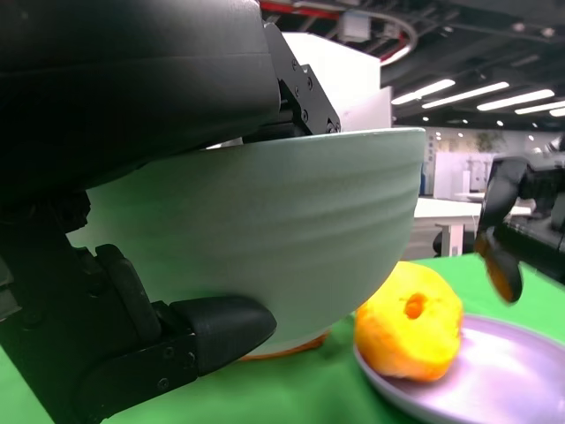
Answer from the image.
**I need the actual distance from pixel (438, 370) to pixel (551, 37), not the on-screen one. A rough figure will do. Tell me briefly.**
5979 mm or so.

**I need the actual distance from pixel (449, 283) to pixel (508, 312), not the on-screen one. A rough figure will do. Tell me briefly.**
131 mm or so.

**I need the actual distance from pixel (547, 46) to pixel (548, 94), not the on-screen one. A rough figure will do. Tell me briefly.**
907 mm or so.

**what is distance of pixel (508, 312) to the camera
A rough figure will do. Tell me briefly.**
472 mm, roughly.

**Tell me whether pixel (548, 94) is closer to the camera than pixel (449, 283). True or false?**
False

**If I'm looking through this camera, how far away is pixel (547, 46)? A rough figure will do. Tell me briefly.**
It's 4856 mm away.

